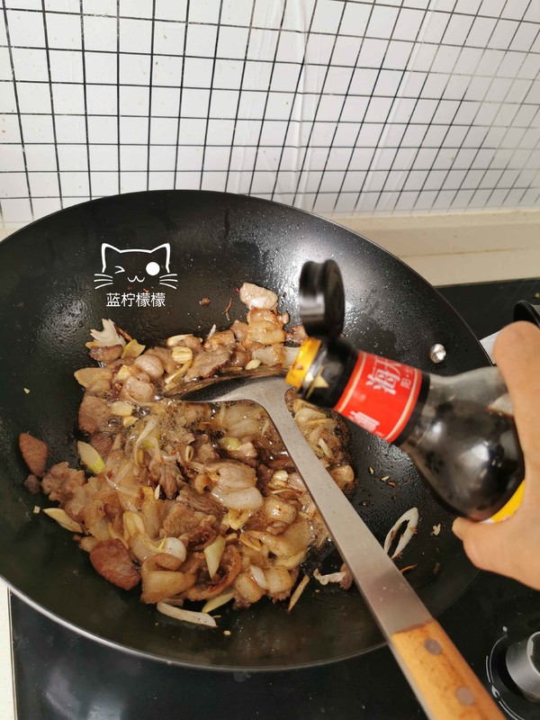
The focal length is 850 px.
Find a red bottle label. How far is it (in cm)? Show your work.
Position in the image: (380, 395)
Edges: (368, 431), (391, 360)
Span in the image = √((391 − 368)² + (431 − 360)²) = 75 px
Actual span ≈ 3.5 cm
Distance from the camera = focal length × actual span ÷ span in the image = 850 × 3.5 ÷ 75 = 39.7 cm
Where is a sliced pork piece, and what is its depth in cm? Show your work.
Position in the image: (114, 563)
Edges: (97, 543), (135, 585)
Span in the image = √((135 − 97)² + (585 − 543)²) = 57 px
Actual span ≈ 3.3 cm
Distance from the camera = focal length × actual span ÷ span in the image = 850 × 3.3 ÷ 57 = 49.2 cm
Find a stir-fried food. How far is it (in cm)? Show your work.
Position in the image: (190, 467)
Edges: (176, 335), (206, 624)
Span in the image = √((206 − 176)² + (624 − 335)²) = 291 px
Actual span ≈ 19.0 cm
Distance from the camera = focal length × actual span ÷ span in the image = 850 × 19.0 ÷ 291 = 55.5 cm
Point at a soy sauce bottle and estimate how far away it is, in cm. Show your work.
Position in the image: (412, 408)
Edges: (301, 314), (522, 494)
Span in the image = √((522 − 301)² + (494 − 314)²) = 285 px
Actual span ≈ 13.5 cm
Distance from the camera = focal length × actual span ÷ span in the image = 850 × 13.5 ÷ 285 = 40.3 cm
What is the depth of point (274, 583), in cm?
51.5
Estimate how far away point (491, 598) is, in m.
0.554
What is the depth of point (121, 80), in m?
0.572
